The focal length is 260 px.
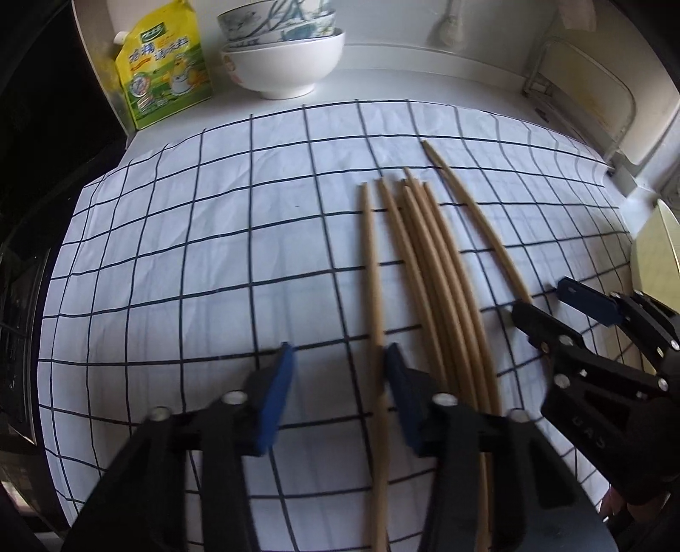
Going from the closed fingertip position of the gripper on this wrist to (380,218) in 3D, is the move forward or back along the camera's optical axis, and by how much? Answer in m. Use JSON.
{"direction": "forward", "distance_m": 0.029}

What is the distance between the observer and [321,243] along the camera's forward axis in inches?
5.97

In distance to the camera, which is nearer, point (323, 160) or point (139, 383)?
point (139, 383)

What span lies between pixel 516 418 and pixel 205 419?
0.10 m

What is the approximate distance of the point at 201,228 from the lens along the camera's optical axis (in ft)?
0.52

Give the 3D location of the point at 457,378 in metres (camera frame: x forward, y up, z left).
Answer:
(0.118, -0.048, -0.061)

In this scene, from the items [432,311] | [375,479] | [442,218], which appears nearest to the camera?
[375,479]

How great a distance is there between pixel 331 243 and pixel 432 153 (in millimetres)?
123

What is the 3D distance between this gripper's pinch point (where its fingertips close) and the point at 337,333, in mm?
10

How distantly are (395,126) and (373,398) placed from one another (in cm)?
20.9

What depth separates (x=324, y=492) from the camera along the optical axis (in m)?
0.10

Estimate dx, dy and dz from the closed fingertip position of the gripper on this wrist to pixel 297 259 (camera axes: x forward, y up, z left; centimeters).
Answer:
(1.7, 4.9, 2.4)

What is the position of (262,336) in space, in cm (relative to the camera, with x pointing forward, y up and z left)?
(13.0, -2.7, 4.0)

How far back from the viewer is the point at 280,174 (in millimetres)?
175

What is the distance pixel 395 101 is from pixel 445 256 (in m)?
0.16

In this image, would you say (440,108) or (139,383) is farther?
(440,108)

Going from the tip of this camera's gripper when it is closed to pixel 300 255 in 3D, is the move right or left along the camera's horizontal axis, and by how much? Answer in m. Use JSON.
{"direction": "left", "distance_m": 0.022}

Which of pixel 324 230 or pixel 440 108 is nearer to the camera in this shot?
pixel 324 230

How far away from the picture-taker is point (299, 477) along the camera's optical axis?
0.331 ft

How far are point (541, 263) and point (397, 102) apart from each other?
182 mm

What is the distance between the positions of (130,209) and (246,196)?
0.12m

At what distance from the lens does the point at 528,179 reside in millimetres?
187

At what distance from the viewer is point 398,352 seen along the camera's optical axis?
0.354 feet

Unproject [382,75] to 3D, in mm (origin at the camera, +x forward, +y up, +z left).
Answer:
(271, 289, -60)

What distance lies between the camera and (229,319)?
13.3cm

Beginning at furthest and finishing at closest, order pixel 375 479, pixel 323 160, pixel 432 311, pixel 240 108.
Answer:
pixel 240 108 > pixel 323 160 > pixel 432 311 > pixel 375 479

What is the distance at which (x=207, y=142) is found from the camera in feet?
0.60
